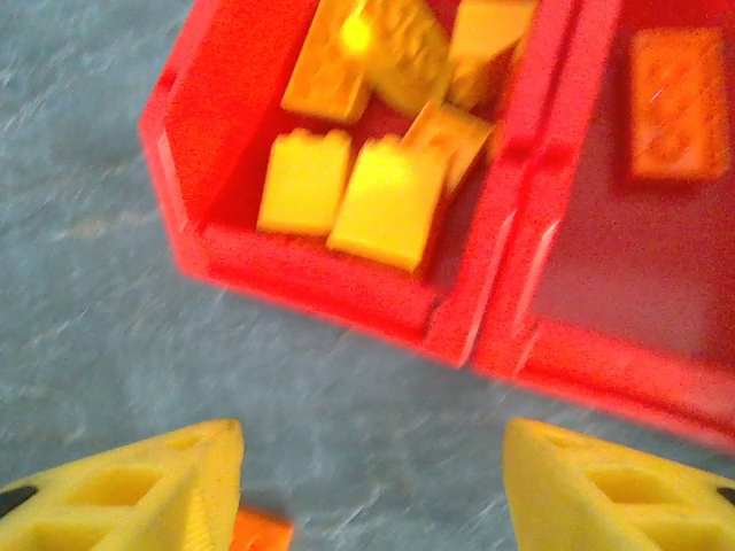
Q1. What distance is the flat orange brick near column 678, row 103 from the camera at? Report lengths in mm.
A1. Close to 179 mm.

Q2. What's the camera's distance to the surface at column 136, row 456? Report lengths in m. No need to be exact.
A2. Maybe 0.07 m.

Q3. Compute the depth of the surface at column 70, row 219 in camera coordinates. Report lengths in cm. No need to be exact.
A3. Maybe 23 cm.

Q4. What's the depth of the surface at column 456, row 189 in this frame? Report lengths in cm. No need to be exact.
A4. Close to 19 cm.

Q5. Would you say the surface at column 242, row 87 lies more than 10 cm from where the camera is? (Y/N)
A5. Y

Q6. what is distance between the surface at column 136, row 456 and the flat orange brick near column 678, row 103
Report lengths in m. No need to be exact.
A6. I get 0.22 m.

